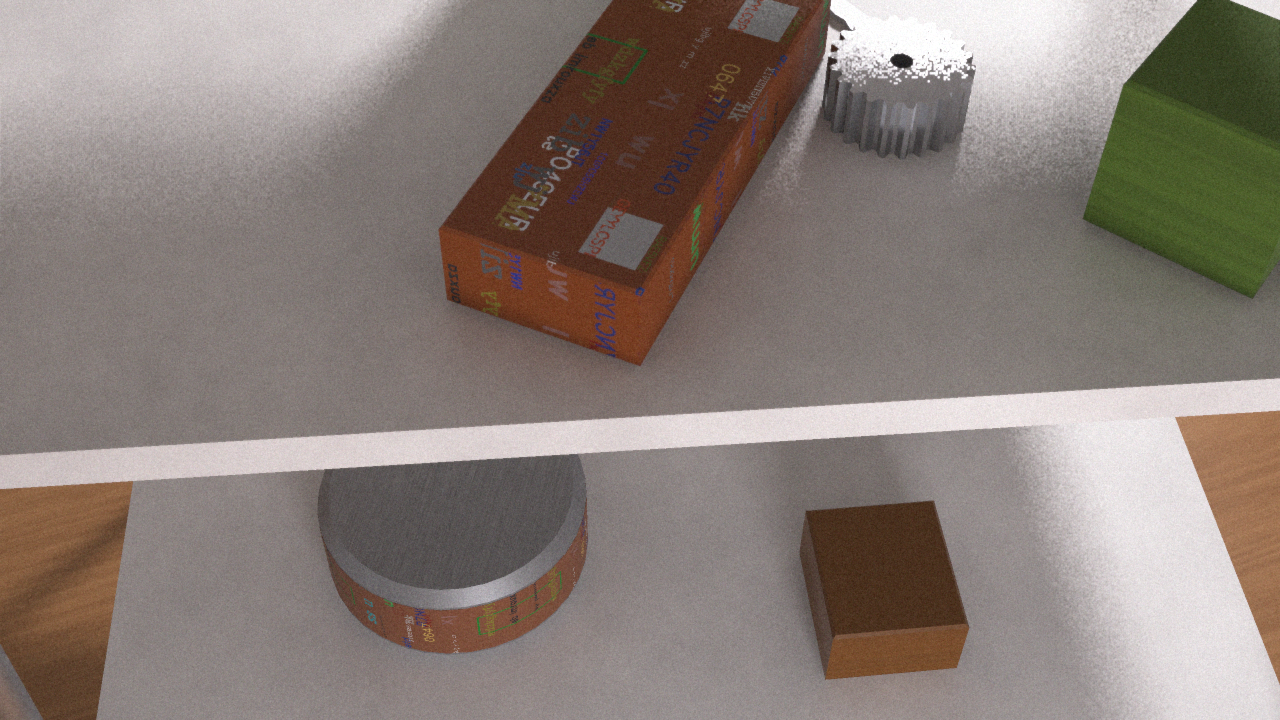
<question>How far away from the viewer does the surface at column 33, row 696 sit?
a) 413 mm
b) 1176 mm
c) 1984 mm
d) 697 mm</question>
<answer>d) 697 mm</answer>
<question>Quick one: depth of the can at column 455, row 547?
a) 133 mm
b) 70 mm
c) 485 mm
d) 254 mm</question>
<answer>c) 485 mm</answer>
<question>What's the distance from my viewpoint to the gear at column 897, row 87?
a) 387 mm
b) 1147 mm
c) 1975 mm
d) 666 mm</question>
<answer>a) 387 mm</answer>
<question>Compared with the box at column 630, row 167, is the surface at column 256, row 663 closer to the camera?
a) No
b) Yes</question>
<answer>a) No</answer>
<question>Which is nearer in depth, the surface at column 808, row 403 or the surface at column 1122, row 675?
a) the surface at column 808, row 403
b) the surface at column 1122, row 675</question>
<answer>a) the surface at column 808, row 403</answer>
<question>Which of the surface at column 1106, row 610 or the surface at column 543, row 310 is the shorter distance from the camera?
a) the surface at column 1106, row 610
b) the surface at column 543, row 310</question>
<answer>b) the surface at column 543, row 310</answer>
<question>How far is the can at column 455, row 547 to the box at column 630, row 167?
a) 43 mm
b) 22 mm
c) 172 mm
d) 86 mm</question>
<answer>c) 172 mm</answer>
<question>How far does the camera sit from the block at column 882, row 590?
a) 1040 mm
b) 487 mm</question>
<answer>b) 487 mm</answer>
